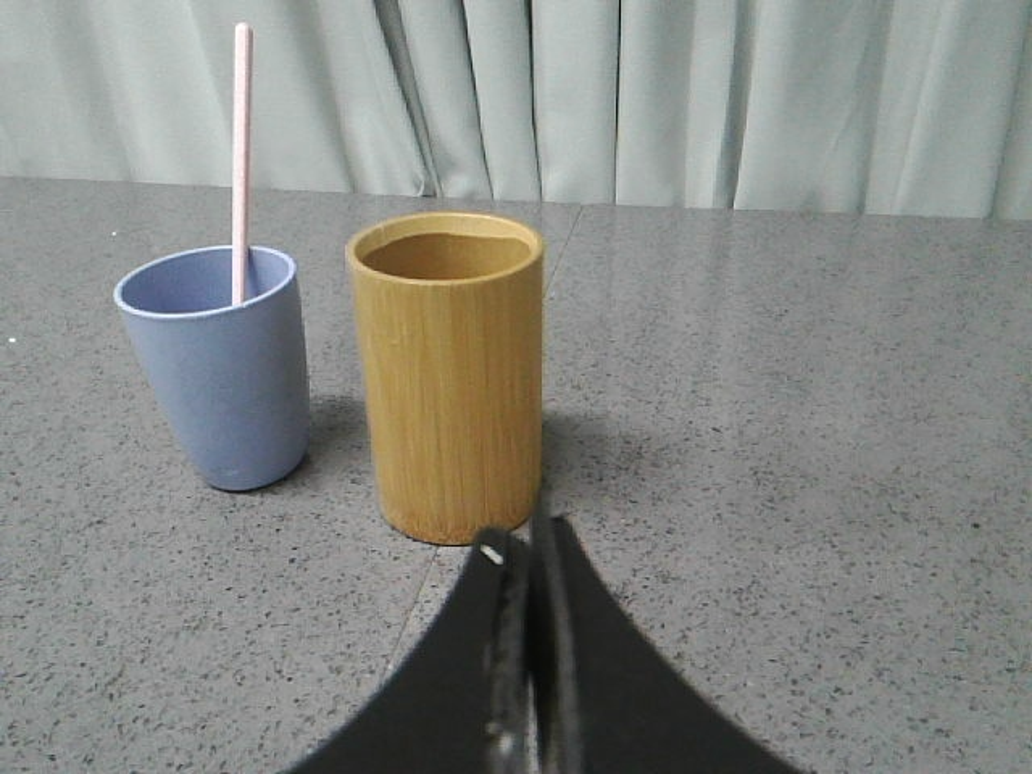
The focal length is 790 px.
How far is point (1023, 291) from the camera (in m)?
0.57
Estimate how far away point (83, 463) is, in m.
0.42
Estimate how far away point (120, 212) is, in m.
0.77
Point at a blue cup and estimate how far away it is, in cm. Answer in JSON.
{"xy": [223, 363], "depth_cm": 34.8}
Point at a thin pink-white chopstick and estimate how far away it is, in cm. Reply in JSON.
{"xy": [242, 52], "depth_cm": 36.9}
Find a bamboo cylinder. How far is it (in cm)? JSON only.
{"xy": [436, 423], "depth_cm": 32.3}
